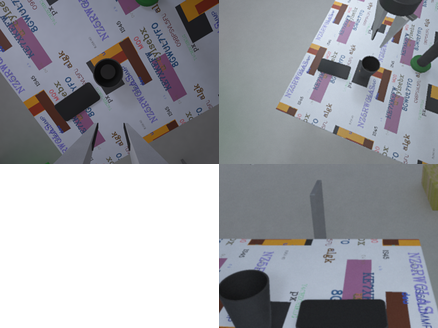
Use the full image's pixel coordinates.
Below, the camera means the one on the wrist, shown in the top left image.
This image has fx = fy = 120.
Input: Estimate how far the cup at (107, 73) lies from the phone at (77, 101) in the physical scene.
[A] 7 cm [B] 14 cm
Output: B
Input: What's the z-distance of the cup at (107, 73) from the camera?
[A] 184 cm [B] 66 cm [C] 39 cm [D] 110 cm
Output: C
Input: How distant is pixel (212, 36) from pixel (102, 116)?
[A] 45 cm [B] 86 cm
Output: A
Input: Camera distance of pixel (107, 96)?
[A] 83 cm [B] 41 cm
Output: B
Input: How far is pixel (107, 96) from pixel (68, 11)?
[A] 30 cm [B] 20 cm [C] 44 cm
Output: A
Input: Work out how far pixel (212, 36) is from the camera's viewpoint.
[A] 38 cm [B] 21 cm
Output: A
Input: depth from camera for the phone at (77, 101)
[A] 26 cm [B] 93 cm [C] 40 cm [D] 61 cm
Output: C
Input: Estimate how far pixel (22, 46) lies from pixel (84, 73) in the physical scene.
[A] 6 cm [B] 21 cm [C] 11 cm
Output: B
